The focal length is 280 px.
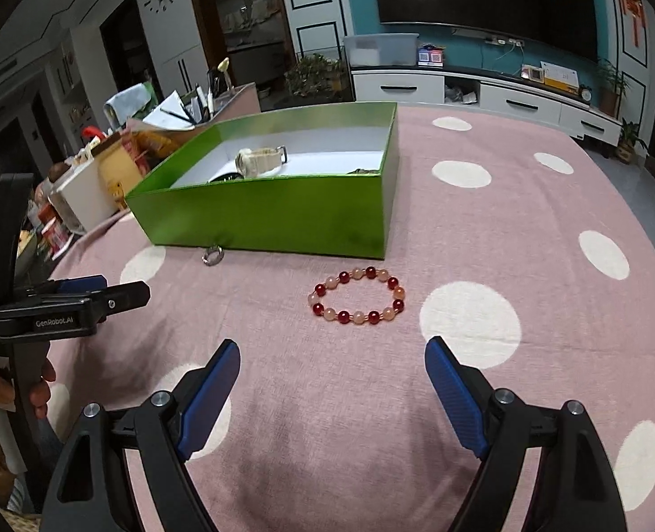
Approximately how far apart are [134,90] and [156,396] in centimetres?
78.2

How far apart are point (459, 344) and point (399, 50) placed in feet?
6.035

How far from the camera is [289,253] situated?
23.5 cm

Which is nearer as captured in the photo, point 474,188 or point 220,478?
point 220,478

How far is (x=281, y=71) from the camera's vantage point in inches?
123.88

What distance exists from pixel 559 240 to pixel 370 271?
0.628 ft

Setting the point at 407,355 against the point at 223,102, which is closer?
the point at 407,355

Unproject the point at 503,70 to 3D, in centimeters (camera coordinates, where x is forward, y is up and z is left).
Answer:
(128.6, 139.9, -124.0)

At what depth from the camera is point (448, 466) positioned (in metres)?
0.105

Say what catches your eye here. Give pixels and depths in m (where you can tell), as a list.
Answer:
- bracelet (358,296)
- table (494,227): 0.217 m

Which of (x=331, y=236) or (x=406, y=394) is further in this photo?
(x=331, y=236)

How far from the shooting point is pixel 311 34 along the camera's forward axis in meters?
1.540

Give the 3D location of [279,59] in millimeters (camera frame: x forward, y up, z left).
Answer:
(3017, 2884, 685)

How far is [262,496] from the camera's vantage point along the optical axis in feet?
0.353

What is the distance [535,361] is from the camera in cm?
13.0

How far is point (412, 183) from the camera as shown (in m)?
0.284

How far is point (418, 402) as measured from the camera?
134 millimetres

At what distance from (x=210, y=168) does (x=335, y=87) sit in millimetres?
1763
